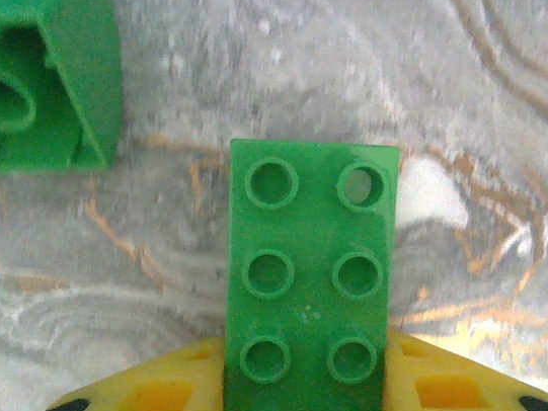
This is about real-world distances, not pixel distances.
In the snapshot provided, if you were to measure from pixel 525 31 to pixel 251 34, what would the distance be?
65mm

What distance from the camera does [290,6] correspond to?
9.0cm

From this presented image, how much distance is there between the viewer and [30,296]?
0.094 metres

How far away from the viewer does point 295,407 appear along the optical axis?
0.250 feet

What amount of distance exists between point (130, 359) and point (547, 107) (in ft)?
0.386

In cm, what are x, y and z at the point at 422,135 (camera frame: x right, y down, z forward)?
(3.5, -1.7, 9.3)

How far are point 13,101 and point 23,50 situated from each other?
0.034 ft

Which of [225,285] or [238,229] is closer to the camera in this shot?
[238,229]

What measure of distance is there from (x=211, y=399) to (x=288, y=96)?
6.4 cm

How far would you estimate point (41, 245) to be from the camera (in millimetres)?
93

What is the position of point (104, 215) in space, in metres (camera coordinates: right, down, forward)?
(-0.039, 0.002, 0.093)

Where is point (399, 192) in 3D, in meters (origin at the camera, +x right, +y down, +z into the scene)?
(0.030, -0.003, 0.094)

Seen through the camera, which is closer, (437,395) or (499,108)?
(437,395)

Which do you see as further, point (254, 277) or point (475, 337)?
point (475, 337)

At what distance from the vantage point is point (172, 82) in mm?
91

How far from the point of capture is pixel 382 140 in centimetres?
9.3

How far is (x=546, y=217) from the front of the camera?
0.095 metres

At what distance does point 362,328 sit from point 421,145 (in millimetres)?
46

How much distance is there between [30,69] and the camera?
0.070 metres

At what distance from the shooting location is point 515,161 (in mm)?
93
